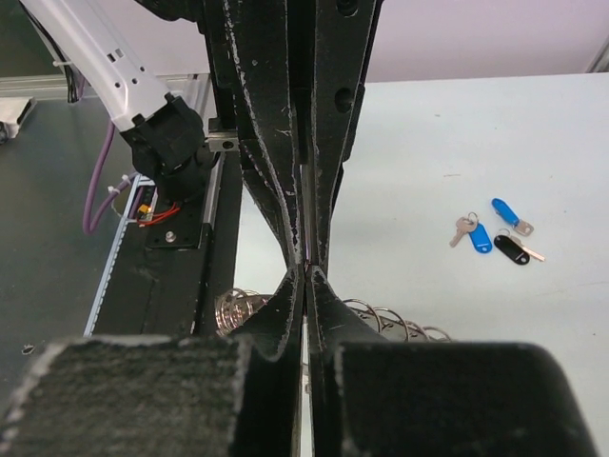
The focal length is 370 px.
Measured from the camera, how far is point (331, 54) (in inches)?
5.38

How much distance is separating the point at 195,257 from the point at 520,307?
0.400m

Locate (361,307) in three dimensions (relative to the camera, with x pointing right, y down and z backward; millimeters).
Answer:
(61, 89, -437)

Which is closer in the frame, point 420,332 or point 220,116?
point 220,116

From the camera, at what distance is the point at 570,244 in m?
0.475

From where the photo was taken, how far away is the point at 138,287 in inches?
18.03

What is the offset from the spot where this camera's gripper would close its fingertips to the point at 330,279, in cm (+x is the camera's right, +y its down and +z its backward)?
(2.8, 4.3, -31.1)

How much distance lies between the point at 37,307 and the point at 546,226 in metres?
0.658

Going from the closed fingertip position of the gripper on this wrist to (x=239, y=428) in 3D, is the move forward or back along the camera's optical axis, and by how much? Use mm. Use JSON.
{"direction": "back", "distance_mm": 116}

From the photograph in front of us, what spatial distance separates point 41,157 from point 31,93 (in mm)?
204

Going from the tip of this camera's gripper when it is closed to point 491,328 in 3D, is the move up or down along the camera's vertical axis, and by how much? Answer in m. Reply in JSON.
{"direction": "down", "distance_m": 0.094}

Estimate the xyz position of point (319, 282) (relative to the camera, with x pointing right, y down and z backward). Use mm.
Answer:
(3, 17, -121)

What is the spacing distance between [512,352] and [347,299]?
417mm

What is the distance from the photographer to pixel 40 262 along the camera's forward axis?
48.6 cm

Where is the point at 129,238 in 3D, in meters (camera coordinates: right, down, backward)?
(-0.242, 0.010, -0.501)

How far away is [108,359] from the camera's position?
34 millimetres

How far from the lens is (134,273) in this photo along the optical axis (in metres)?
0.469

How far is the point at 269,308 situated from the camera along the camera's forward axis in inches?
3.87

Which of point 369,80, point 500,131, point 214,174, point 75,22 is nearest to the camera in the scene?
point 75,22

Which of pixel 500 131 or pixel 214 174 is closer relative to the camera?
pixel 214 174

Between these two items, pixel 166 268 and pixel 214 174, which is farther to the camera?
pixel 214 174

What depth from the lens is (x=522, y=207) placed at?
513 mm

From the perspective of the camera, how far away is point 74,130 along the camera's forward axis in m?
0.645

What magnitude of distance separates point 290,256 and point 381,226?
0.363 m

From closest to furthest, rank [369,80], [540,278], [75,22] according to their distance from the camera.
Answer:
[75,22], [540,278], [369,80]

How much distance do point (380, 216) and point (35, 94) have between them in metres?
0.703

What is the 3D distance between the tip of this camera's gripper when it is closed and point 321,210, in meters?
0.026
